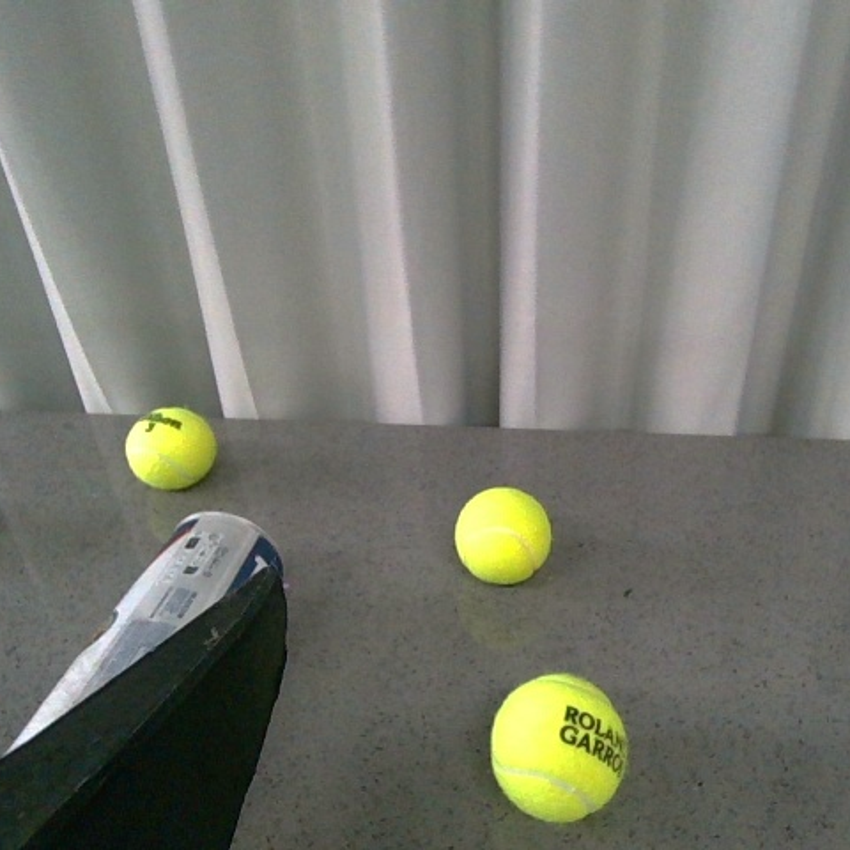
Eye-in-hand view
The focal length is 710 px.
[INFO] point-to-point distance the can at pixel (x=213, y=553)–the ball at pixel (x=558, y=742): 8.6 in
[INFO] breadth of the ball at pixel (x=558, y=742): 2.5 in
